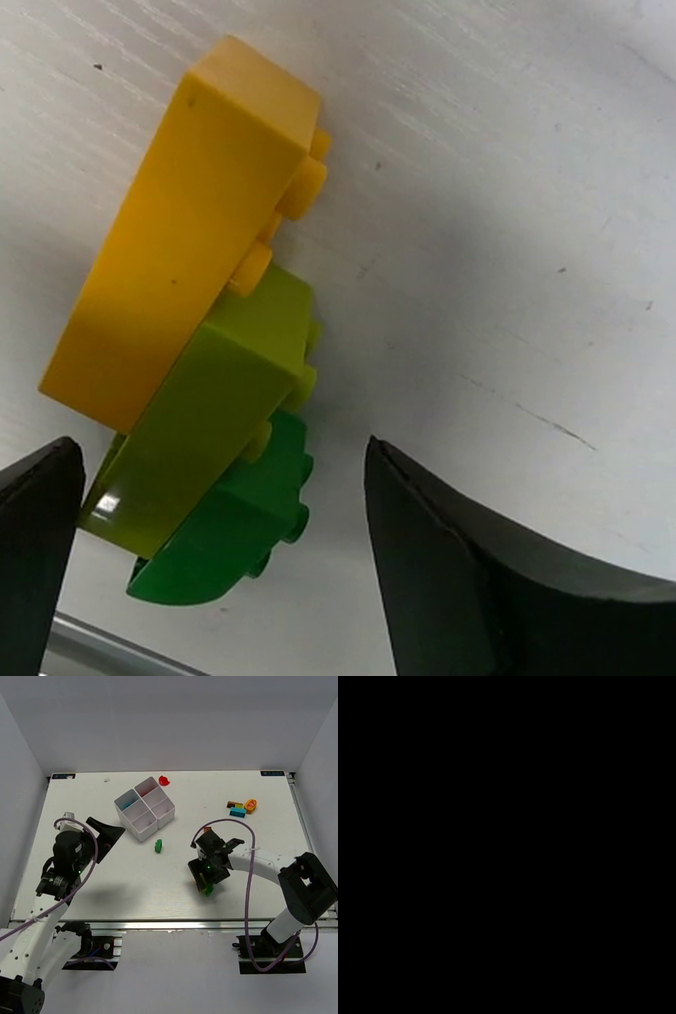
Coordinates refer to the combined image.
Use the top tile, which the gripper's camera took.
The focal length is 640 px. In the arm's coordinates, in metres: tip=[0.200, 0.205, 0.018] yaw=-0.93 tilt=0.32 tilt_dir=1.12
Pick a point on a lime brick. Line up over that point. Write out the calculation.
Lime brick: pixel (219, 400)
Where the gripper would land: (222, 455)
Offset right in the picture ≈ 0.004 m
Offset up in the picture ≈ 0.034 m
Picture right, in the arm's axes = (cos(yaw), sin(yaw)) = (cos(-0.93), sin(-0.93)) = (0.598, -0.802)
Picture up, in the arm's axes = (-sin(yaw), cos(yaw)) = (0.802, 0.598)
Move = offset right * picture right + offset up * picture up = 0.004 * (0.598, -0.802) + 0.034 * (0.802, 0.598) = (0.030, 0.017) m
Goal = tip + move = (0.200, 0.205) + (0.030, 0.017) = (0.230, 0.222) m
Length of the move = sqrt(0.030^2 + 0.017^2) = 0.034 m
Lined up before the move (within 0.02 m)? 0.034 >= 0.02, so no
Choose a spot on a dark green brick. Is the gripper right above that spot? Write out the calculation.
Dark green brick: pixel (235, 546)
Where the gripper would land: (222, 455)
Offset right in the picture ≈ 0.006 m
Offset up in the picture ≈ -0.005 m
Picture right, in the arm's axes = (cos(yaw), sin(yaw)) = (cos(-0.93), sin(-0.93)) = (0.598, -0.802)
Picture up, in the arm's axes = (-sin(yaw), cos(yaw)) = (0.802, 0.598)
Move = offset right * picture right + offset up * picture up = 0.006 * (0.598, -0.802) + (-0.005) * (0.802, 0.598) = (0.000, -0.008) m
Goal = tip + move = (0.200, 0.205) + (0.000, -0.008) = (0.200, 0.197) m
Length of the move = sqrt(0.000^2 + (-0.008)^2) = 0.008 m
Lined up (within 0.02 m)? 0.008 < 0.02, so yes
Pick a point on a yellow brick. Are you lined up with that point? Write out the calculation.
Yellow brick: pixel (187, 230)
Where the gripper would land: (222, 455)
Offset right in the picture ≈ 0.000 m
Offset up in the picture ≈ 0.064 m
Picture right, in the arm's axes = (cos(yaw), sin(yaw)) = (cos(-0.93), sin(-0.93)) = (0.598, -0.802)
Picture up, in the arm's axes = (-sin(yaw), cos(yaw)) = (0.802, 0.598)
Move = offset right * picture right + offset up * picture up = 0.000 * (0.598, -0.802) + 0.064 * (0.802, 0.598) = (0.051, 0.038) m
Goal = tip + move = (0.200, 0.205) + (0.051, 0.038) = (0.251, 0.243) m
Length of the move = sqrt(0.051^2 + 0.038^2) = 0.064 m
Lined up (within 0.02 m)? 0.064 >= 0.02, so no
